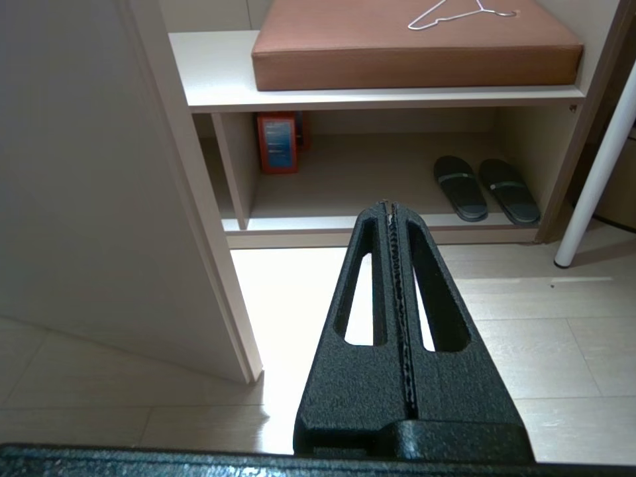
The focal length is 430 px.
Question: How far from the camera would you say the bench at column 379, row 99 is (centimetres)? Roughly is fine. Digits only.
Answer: 88

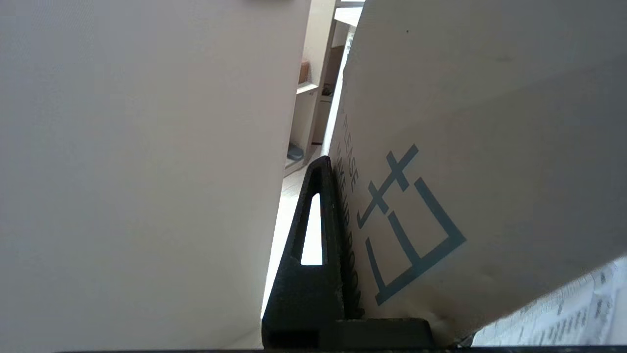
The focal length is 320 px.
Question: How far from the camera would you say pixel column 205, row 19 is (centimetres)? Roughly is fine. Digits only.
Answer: 35

